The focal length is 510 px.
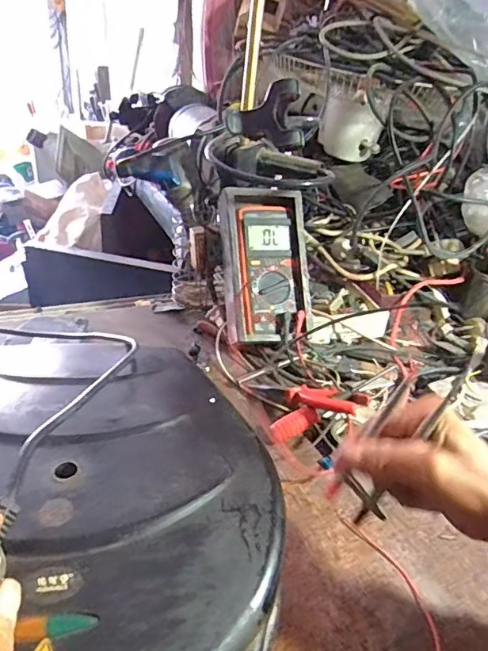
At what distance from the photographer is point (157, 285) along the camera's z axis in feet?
3.318

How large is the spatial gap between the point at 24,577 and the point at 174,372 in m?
0.217

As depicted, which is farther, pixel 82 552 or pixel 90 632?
pixel 82 552

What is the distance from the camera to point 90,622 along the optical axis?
288 mm

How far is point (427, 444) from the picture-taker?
1.162 ft

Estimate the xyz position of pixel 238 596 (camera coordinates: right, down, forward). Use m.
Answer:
(-0.004, 0.160, 0.314)

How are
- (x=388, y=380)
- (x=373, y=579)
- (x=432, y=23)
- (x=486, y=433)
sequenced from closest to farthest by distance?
(x=373, y=579), (x=486, y=433), (x=388, y=380), (x=432, y=23)

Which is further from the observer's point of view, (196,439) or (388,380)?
(388,380)

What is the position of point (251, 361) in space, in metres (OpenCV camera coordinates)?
(0.010, 0.048, 0.686)

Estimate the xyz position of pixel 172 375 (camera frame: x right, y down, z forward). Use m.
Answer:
(-0.066, 0.046, 0.477)

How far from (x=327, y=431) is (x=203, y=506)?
0.821 ft

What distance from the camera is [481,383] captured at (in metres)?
0.685

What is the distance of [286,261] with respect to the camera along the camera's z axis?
0.692 m

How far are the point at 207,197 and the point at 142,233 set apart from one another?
0.765 m

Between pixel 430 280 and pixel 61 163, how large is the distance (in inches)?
83.04

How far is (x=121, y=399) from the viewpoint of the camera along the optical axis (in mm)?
433

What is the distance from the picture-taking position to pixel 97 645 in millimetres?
281

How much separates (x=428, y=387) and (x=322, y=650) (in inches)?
14.12

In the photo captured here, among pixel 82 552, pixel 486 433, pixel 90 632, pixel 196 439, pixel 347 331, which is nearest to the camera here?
pixel 90 632

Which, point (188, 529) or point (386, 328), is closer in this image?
point (188, 529)

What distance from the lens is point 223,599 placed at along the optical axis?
31.0 centimetres

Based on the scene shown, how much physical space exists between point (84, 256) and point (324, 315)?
554 millimetres

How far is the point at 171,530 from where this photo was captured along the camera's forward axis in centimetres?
33.6
